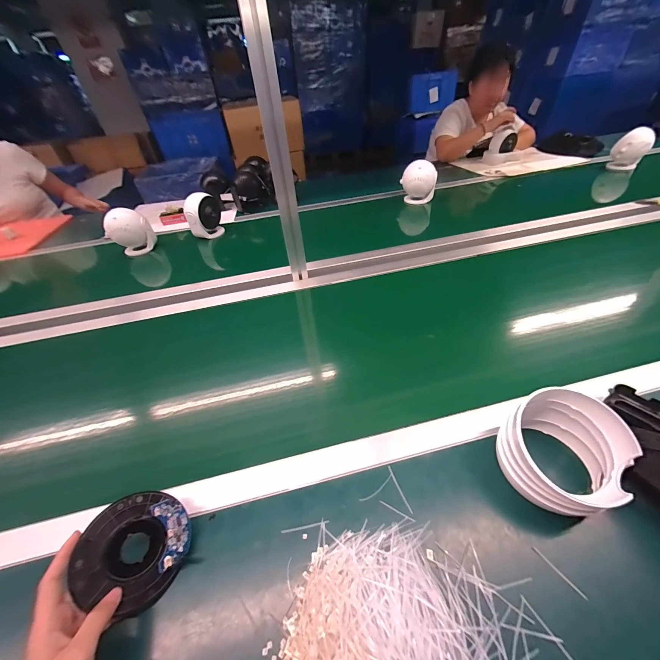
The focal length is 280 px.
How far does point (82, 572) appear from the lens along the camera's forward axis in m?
0.272

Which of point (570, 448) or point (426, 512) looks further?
point (570, 448)

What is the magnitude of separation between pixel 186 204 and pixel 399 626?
43.26 inches

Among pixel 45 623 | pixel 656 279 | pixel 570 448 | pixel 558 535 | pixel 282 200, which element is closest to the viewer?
pixel 45 623

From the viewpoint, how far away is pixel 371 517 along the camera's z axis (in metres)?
0.329

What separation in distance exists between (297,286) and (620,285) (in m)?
1.458

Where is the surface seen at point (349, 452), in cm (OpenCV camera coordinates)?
(2.8, 17.1, 38.9)

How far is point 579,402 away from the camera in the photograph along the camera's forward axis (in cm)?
32.6

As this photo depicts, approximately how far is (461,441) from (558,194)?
1.610 meters

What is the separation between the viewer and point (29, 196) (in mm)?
1439

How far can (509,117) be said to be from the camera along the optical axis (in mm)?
1338

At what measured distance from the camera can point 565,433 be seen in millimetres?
366

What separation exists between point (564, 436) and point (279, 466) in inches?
15.05

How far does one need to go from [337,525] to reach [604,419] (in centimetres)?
32.6

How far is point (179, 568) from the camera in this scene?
0.307m

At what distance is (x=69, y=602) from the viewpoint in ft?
0.842

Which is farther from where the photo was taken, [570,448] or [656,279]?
[656,279]

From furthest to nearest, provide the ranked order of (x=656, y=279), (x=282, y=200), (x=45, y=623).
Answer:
(x=656, y=279), (x=282, y=200), (x=45, y=623)

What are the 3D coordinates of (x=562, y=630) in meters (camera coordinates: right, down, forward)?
(0.212, 0.274, 0.254)

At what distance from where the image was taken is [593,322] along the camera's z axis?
4.479ft

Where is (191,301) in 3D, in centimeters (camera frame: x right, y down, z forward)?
(-34.1, -7.2, 68.7)

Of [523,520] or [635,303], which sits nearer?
[523,520]

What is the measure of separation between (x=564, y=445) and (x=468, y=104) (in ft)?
5.839
